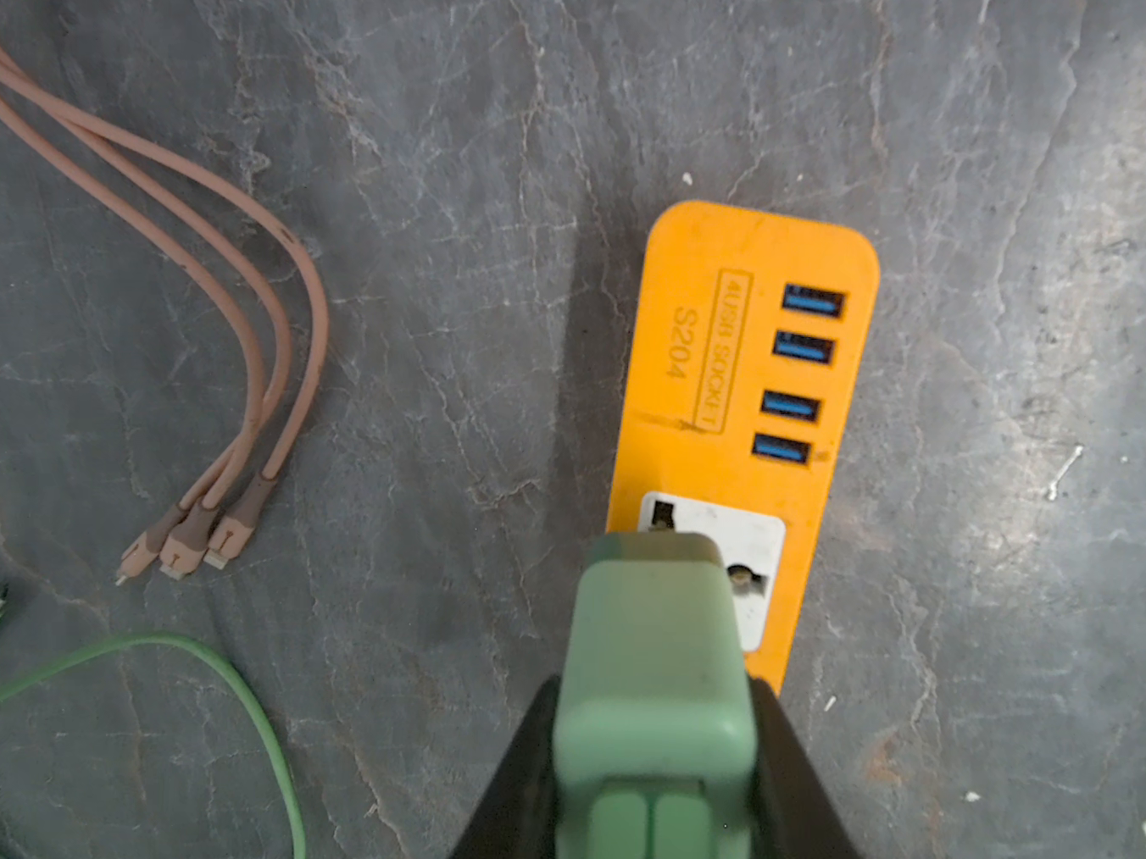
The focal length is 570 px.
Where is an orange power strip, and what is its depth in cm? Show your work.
Location: (755, 288)
Edge pixels: (623, 416), (835, 465)
Size in the image = √((835 − 623)² + (465 − 416)²) = 218 px
True size ≈ 4.8 cm
Depth = focal length × true size ÷ size in the image = 570 × 4.8 ÷ 218 = 12.6 cm
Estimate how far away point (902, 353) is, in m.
0.149
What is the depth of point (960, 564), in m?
0.160
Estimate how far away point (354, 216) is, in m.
0.156
